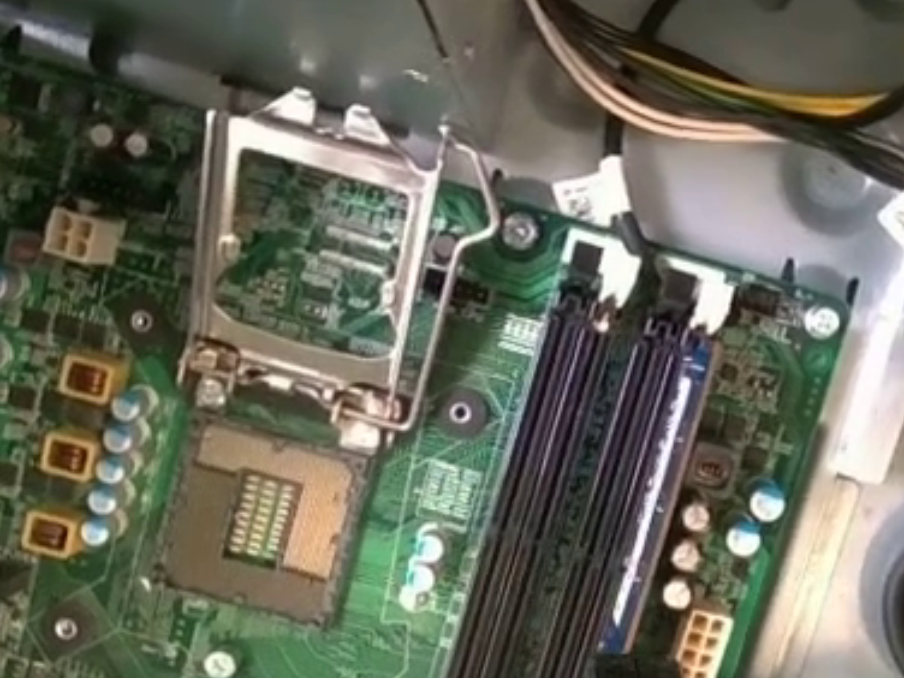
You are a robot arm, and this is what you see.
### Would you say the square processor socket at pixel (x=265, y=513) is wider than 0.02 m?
yes

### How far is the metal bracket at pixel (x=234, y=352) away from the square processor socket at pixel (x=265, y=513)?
0.038 m

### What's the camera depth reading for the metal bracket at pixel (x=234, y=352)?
0.211 m

